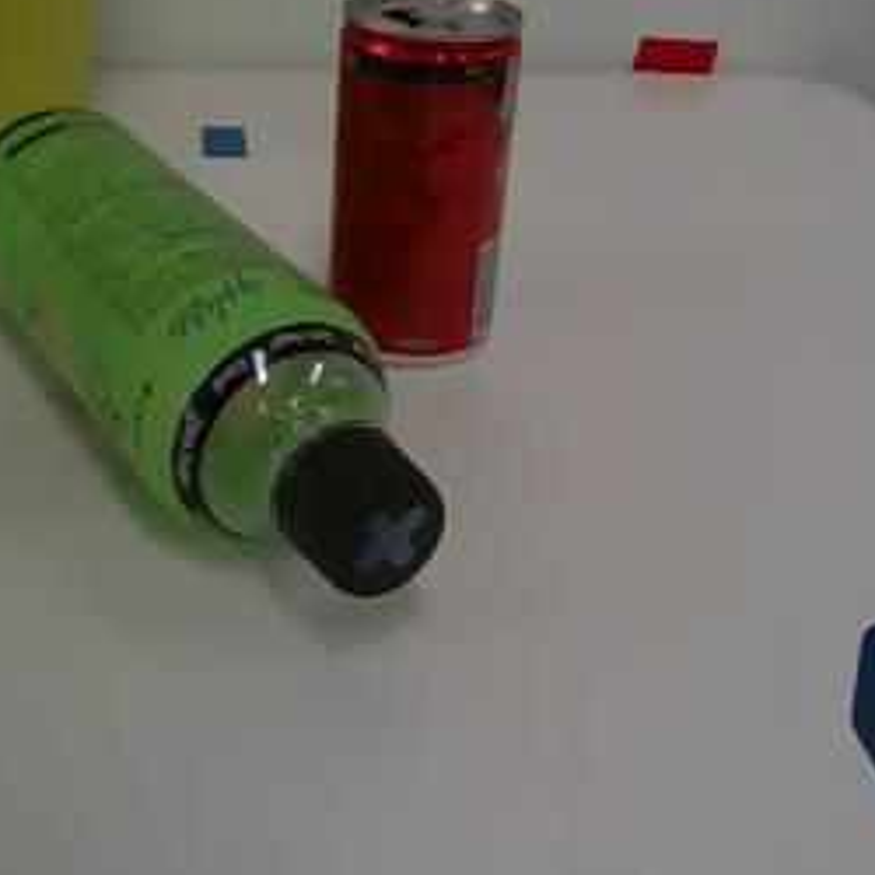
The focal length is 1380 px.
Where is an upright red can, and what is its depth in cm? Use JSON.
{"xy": [425, 169], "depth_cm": 38.7}
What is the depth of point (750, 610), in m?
0.323
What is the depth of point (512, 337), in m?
0.442
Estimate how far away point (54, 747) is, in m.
0.272
